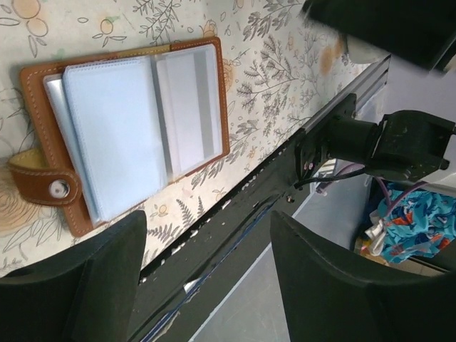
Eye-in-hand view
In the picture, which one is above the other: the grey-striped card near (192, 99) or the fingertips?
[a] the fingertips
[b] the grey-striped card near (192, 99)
[b] the grey-striped card near (192, 99)
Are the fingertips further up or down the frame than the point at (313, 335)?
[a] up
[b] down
[a] up
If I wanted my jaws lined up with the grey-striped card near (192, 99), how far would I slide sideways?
1.5 centimeters left
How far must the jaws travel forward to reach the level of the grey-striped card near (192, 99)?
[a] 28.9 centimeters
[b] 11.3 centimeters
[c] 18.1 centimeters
[b] 11.3 centimeters
